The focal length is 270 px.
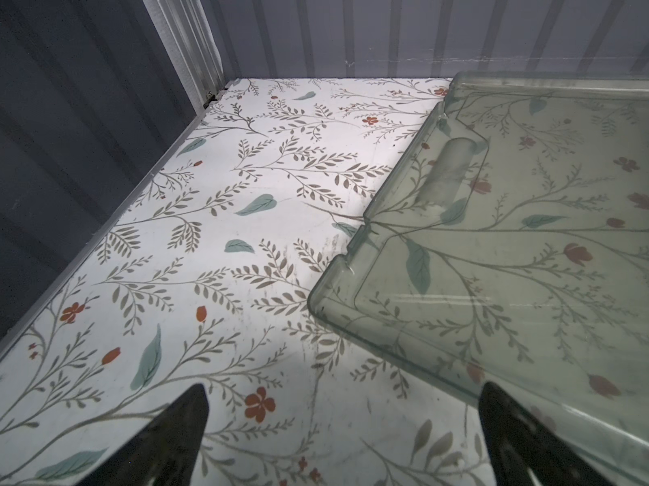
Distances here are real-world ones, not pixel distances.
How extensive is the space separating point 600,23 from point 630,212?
0.816 ft

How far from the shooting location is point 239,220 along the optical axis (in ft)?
0.702

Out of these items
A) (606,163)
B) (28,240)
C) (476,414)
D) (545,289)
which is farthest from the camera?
(28,240)

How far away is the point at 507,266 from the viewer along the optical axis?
16.1 cm

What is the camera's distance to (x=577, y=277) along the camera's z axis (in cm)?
15.1

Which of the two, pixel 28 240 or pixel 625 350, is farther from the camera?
pixel 28 240

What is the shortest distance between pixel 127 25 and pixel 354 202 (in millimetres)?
322

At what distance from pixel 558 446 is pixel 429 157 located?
205mm

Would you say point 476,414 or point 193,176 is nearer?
point 476,414

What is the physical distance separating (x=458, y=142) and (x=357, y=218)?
0.401 feet

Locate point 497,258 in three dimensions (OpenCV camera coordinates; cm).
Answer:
(11.0, 0.9, 16.6)

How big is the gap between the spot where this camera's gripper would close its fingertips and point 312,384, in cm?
4.9

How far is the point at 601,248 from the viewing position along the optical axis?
16.0 centimetres

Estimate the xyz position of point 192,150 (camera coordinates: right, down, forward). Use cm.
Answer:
(-13.0, -8.6, 28.0)

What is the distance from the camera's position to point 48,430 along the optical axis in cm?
14.4

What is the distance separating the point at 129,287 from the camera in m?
0.190

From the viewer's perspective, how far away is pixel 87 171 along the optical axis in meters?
0.287

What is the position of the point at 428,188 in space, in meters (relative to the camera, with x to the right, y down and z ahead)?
(0.082, -0.039, 0.208)

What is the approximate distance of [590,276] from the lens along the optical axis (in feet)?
0.494

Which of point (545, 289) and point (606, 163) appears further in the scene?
point (606, 163)

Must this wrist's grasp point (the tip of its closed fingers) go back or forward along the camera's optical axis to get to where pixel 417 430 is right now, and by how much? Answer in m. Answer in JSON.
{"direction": "forward", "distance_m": 0.027}

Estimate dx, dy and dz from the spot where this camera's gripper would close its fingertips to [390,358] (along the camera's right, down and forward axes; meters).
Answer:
(0.029, 0.005, 0.047)

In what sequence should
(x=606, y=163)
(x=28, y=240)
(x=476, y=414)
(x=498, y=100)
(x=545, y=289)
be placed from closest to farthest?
(x=476, y=414) < (x=545, y=289) < (x=606, y=163) < (x=28, y=240) < (x=498, y=100)

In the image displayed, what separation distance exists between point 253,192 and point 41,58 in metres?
0.207

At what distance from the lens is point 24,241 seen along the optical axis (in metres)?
0.244

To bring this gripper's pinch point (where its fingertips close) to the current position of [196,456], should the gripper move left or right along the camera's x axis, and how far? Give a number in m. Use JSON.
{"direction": "left", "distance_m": 0.047}
